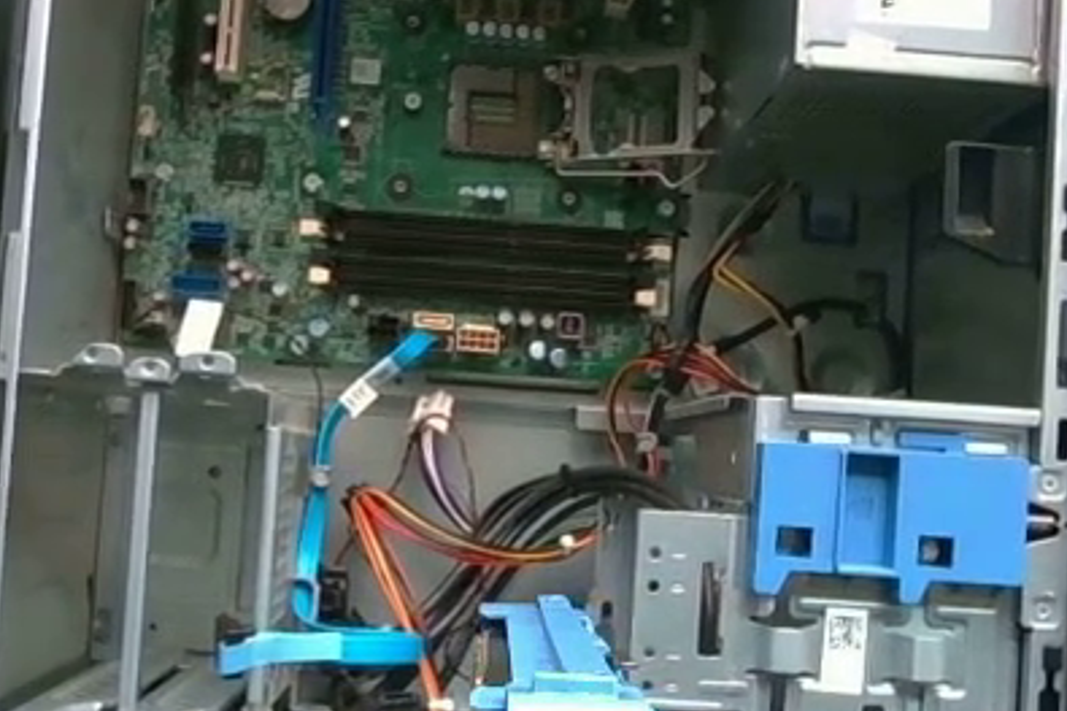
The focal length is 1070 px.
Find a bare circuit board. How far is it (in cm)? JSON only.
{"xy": [428, 90], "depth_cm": 47.4}
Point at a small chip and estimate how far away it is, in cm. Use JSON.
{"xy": [241, 155], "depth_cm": 47.0}
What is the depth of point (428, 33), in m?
0.474
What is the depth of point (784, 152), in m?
0.420
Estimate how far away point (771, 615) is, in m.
0.325
